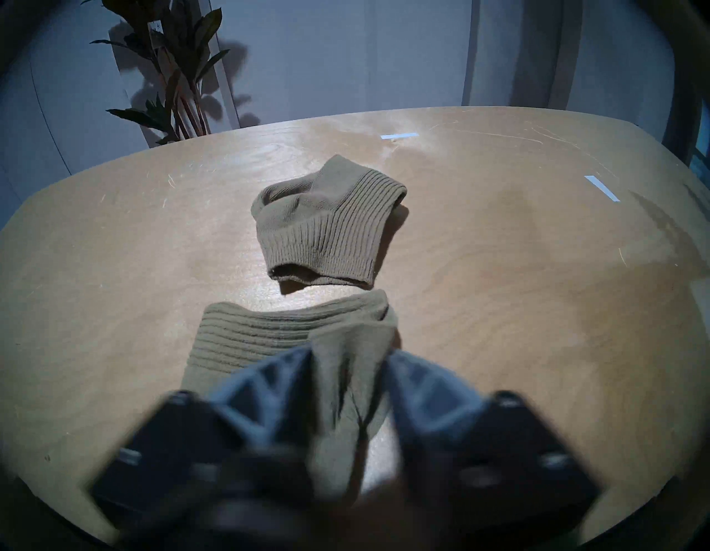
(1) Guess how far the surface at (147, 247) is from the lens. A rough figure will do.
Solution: 20 cm
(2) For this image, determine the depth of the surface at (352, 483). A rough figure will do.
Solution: 8 cm
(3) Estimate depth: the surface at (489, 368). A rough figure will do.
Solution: 12 cm
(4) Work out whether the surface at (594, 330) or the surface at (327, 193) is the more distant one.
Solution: the surface at (327, 193)
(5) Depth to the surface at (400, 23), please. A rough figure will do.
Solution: 112 cm
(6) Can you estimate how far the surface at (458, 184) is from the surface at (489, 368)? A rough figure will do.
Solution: 16 cm
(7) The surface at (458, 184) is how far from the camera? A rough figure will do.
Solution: 23 cm
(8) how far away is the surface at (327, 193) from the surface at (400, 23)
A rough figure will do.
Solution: 151 cm
